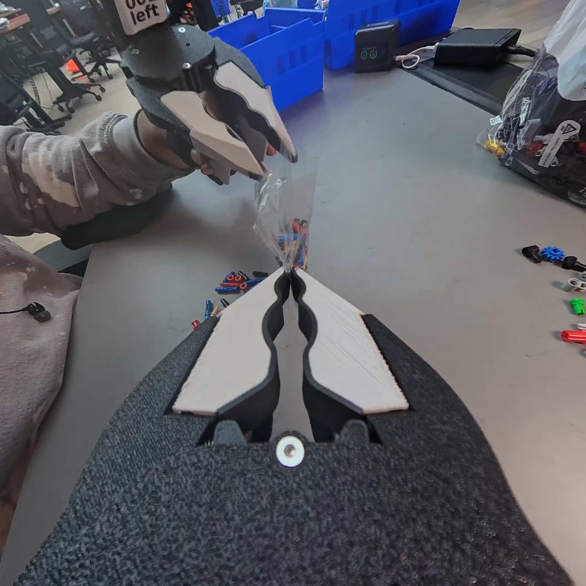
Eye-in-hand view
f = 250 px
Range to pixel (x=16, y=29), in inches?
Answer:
about 108.3 inches
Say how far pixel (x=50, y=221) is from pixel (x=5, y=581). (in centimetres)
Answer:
about 36.9 centimetres
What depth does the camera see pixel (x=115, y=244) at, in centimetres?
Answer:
about 33.9 centimetres
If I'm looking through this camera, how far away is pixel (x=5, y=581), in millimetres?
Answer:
about 159 millimetres
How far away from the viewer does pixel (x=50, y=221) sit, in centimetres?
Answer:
about 33.9 centimetres
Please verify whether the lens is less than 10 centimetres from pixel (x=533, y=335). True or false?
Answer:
false
